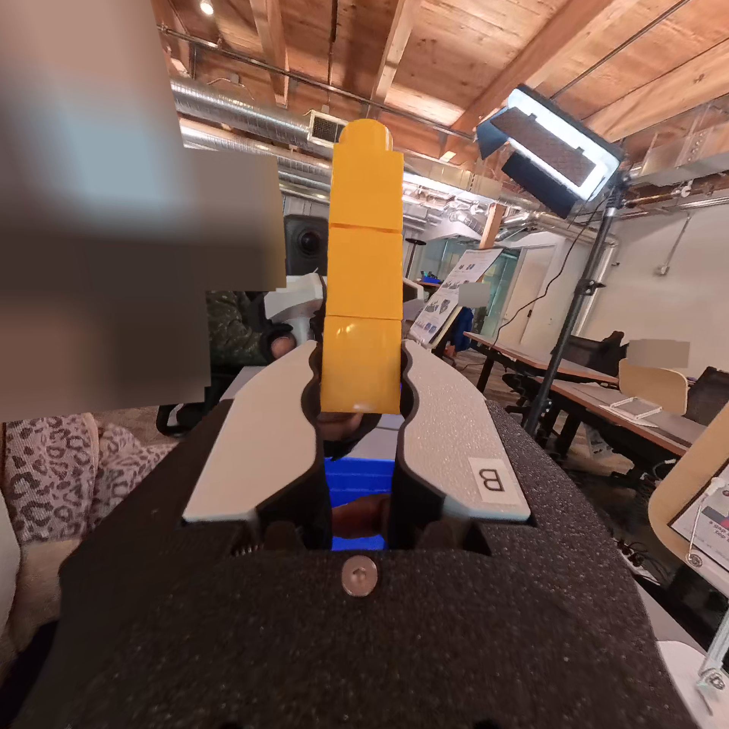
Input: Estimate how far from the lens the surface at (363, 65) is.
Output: Depth: 3.64m.
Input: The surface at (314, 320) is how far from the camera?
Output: The camera is 0.18m from the surface at (314, 320).
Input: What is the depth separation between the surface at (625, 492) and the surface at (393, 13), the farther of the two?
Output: That's about 0.67m.
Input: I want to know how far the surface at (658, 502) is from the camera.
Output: Maybe 0.38m.
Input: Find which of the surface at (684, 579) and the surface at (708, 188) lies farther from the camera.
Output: It's the surface at (708, 188).
